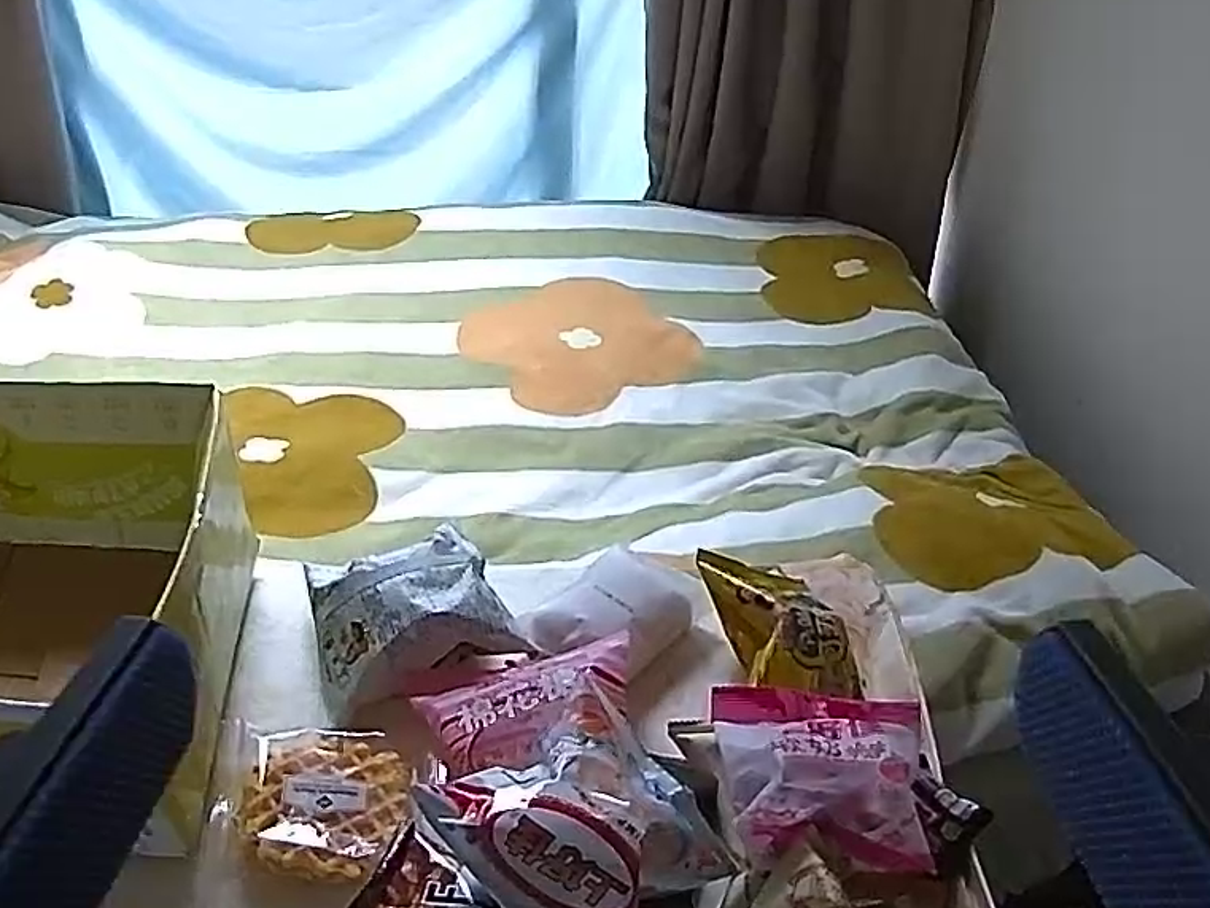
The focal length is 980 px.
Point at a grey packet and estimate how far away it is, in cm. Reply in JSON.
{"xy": [407, 603], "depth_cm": 45.1}
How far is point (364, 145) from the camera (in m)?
1.54
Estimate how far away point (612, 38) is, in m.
1.52
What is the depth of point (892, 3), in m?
1.33
